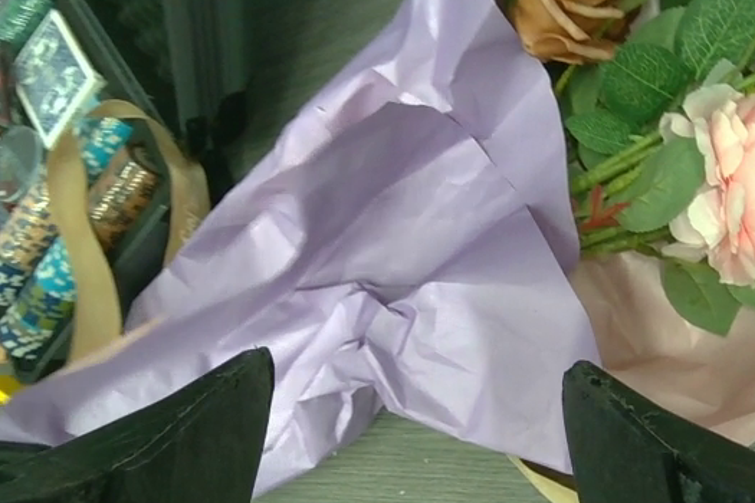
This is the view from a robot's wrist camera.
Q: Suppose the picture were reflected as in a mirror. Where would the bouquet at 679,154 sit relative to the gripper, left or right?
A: left
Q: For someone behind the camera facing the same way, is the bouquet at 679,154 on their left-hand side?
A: no
